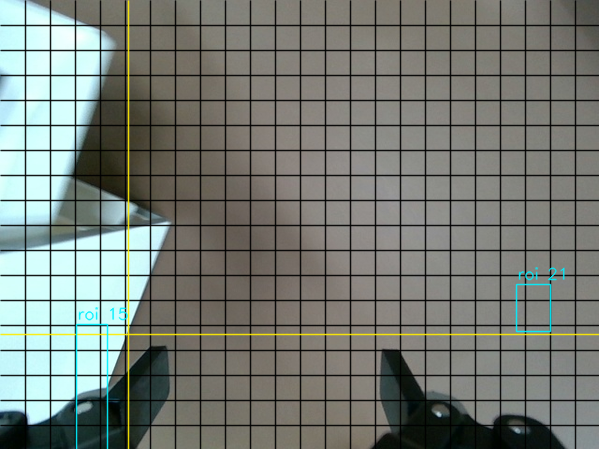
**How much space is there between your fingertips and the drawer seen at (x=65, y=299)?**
0.273 m

